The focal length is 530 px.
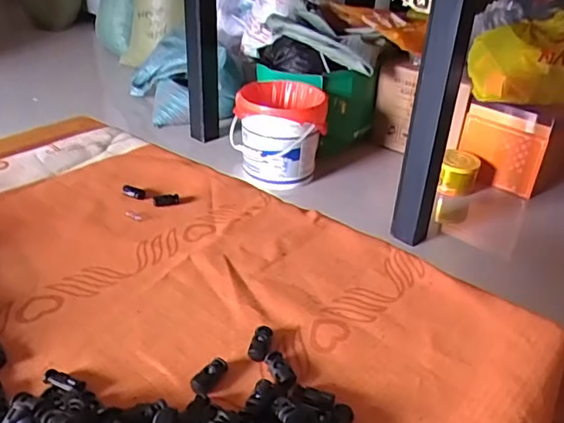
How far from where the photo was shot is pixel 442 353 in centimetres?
40.0

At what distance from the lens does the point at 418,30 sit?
1.788 metres

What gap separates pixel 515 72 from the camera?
1.521 meters

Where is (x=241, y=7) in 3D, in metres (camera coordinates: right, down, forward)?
(-0.157, -0.800, 2.096)

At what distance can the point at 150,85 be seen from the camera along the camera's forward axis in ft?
6.574

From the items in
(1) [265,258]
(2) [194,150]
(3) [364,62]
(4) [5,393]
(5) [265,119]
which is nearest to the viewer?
(4) [5,393]

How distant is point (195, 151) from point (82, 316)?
1.517 metres

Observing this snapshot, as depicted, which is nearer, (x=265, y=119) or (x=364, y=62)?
(x=265, y=119)

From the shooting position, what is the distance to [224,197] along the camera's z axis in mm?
580

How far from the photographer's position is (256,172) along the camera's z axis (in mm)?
1617

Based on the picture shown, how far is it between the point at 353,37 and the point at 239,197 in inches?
48.57

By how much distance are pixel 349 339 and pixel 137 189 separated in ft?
0.978

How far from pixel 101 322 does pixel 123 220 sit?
148mm

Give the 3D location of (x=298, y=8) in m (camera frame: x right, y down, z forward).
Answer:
(0.053, -0.660, 1.734)

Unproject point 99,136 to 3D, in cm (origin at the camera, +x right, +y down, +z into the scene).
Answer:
(-23.5, -9.7, 69.0)

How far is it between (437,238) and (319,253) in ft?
4.257

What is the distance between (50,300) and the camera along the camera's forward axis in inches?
16.89

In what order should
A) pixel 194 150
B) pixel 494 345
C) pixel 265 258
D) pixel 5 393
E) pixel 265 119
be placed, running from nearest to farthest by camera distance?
pixel 5 393 → pixel 494 345 → pixel 265 258 → pixel 265 119 → pixel 194 150

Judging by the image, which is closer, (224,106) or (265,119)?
(265,119)

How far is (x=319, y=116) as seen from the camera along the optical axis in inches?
61.20

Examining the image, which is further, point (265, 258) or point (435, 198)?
point (435, 198)

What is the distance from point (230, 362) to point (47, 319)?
14.8 centimetres

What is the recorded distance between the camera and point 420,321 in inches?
17.00
